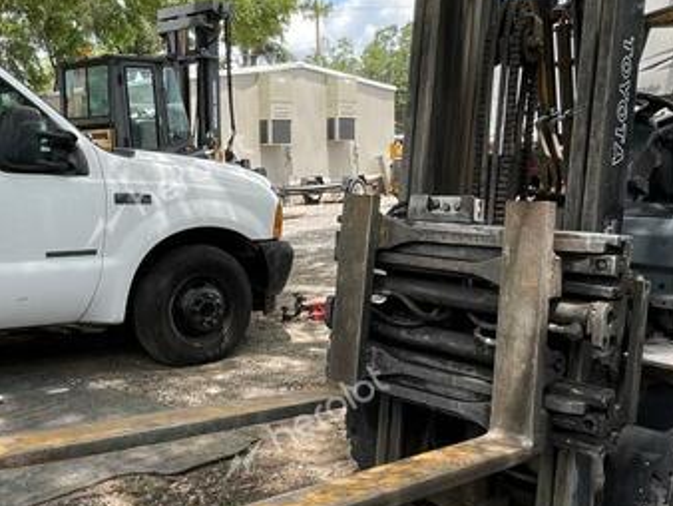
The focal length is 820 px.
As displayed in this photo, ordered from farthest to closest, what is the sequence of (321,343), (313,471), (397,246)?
(321,343) > (313,471) > (397,246)

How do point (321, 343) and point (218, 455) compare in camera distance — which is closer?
point (218, 455)

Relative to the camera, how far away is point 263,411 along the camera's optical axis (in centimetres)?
296

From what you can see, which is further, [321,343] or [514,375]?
[321,343]

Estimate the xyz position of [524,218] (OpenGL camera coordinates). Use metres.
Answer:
(0.59, 0.11, -2.61)

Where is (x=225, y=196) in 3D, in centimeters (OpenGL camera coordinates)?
(-82, 42, -605)

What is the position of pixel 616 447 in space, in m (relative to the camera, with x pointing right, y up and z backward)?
(0.93, -0.65, -2.73)

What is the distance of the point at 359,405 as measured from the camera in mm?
3282

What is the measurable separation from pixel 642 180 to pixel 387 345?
141 cm

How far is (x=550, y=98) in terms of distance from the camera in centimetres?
345

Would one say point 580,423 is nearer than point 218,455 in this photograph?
Yes

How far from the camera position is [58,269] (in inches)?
208

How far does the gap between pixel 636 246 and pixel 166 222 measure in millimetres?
3445

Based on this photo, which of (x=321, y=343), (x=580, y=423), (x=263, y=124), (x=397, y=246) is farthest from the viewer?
(x=263, y=124)

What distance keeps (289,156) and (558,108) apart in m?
24.0

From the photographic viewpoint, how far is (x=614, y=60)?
8.92ft

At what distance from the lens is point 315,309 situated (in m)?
7.46

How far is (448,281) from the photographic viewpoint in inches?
119

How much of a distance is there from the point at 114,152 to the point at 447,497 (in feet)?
11.7

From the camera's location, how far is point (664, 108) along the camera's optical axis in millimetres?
3779

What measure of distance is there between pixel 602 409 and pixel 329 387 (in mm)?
1117

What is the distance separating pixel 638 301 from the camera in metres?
2.58

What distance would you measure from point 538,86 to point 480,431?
4.80 ft
